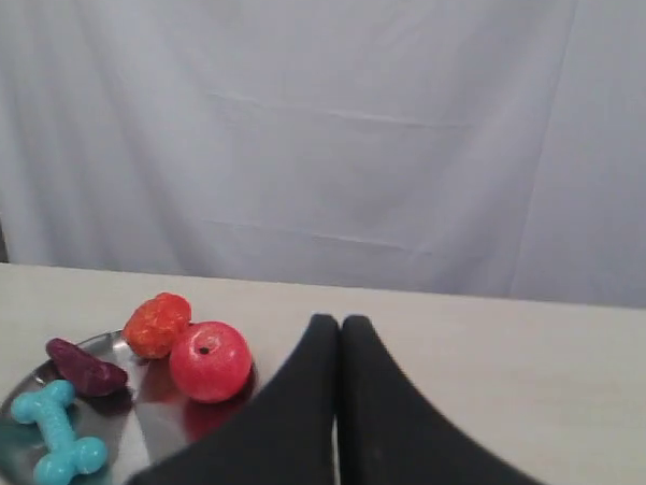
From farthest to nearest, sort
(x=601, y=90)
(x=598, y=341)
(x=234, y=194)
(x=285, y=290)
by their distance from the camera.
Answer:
(x=234, y=194), (x=601, y=90), (x=285, y=290), (x=598, y=341)

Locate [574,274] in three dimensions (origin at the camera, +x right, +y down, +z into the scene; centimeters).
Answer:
(49.3, 6.3, 104.5)

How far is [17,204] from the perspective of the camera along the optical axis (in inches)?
42.67

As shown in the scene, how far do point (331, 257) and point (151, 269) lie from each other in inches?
16.45

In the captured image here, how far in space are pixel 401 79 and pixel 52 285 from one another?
67.8 centimetres

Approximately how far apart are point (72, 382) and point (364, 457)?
603 millimetres

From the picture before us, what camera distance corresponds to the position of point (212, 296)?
2.514 feet

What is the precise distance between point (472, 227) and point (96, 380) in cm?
75.2

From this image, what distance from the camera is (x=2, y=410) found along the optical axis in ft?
1.837

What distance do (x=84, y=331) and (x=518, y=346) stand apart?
54.5cm

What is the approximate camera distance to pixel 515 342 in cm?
63.6

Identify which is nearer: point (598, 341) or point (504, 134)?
point (598, 341)

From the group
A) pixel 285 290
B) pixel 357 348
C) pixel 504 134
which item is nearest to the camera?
pixel 357 348

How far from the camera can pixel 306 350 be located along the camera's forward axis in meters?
0.098

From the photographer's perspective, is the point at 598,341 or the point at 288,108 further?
the point at 288,108

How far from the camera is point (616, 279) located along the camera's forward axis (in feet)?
3.355

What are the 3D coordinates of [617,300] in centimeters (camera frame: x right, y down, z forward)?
(57.5, 11.3, 104.5)

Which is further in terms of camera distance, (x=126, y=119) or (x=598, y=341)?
(x=126, y=119)

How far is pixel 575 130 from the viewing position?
91.1 centimetres

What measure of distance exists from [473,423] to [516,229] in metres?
0.590

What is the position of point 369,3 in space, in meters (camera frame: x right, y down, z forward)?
(0.079, -0.410, 0.897)

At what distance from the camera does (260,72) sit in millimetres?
995

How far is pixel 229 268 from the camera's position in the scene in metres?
1.240
